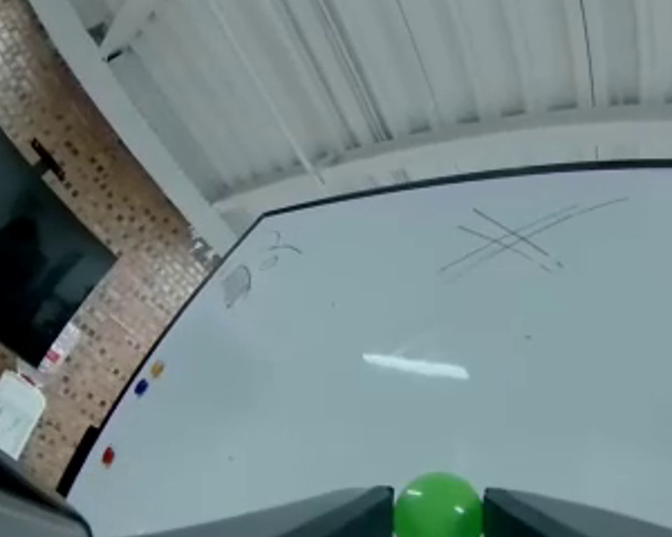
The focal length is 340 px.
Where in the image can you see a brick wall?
(39, 88)

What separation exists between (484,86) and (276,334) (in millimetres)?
1716

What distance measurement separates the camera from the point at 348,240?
536 millimetres

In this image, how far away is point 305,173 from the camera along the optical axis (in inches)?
90.97

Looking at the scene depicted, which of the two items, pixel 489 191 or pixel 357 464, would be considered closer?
pixel 357 464

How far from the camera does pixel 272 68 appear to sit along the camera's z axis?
6.839 ft

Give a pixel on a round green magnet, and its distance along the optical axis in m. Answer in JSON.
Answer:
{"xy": [437, 522], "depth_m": 0.085}

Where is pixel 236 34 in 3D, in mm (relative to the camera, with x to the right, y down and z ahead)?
(-685, -1454, 2015)

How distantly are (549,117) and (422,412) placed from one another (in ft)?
5.786

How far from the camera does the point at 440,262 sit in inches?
14.99

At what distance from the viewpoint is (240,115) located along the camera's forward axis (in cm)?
233.7

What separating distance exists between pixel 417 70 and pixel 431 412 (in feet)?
6.191

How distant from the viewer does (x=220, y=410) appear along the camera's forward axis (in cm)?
39.4

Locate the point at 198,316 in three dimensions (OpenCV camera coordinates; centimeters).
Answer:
(-25.6, 8.3, 63.3)

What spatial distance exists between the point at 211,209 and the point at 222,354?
2.684m

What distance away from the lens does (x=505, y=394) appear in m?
0.219

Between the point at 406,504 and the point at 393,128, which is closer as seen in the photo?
the point at 406,504

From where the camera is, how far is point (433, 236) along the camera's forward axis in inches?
16.87

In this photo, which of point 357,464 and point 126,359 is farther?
point 126,359
